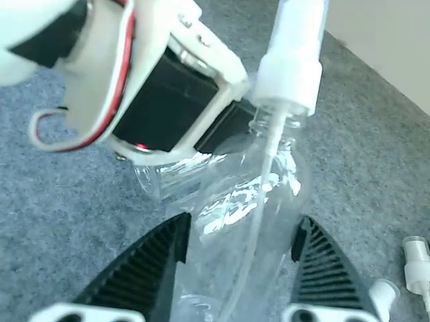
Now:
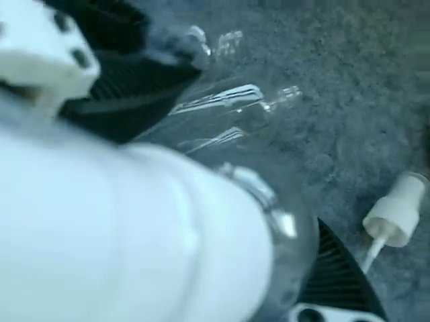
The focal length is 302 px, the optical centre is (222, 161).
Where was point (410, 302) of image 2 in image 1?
out of view
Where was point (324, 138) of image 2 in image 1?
hidden
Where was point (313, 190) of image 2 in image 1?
hidden
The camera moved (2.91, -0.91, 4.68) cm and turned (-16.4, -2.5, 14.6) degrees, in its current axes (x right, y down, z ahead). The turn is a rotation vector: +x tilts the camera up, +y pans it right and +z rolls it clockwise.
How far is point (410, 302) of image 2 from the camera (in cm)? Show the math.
Same point in image 1: out of view, so can't triangulate
Depth ~ 15.8 cm
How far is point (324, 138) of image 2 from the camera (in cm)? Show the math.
Same point in image 1: hidden, so can't triangulate
Depth ~ 19.1 cm
